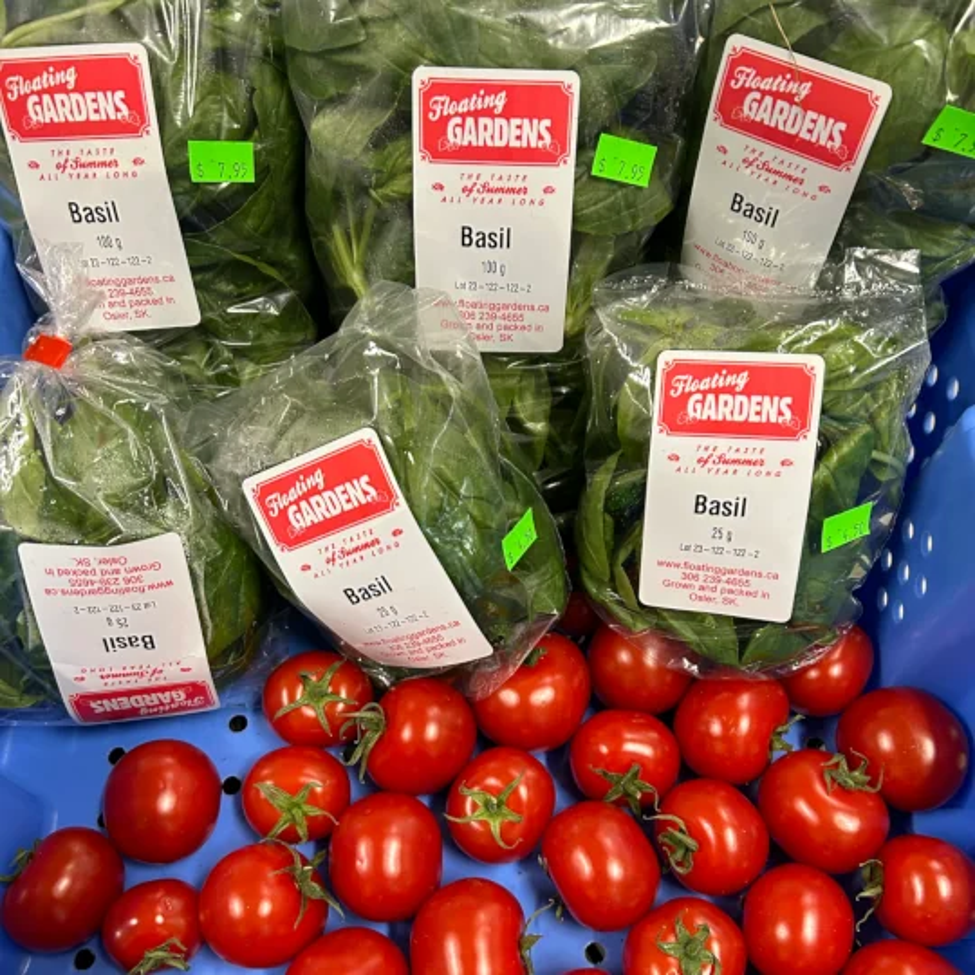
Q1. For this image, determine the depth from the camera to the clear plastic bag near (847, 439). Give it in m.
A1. 0.509 metres

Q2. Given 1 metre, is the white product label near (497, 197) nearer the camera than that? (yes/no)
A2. Yes

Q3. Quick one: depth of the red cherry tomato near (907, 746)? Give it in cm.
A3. 54.8 centimetres

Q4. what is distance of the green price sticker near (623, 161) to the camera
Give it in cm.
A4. 52.2 centimetres

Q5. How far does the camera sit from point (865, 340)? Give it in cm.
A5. 51.6 centimetres

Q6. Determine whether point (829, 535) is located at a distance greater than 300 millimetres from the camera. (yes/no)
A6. Yes

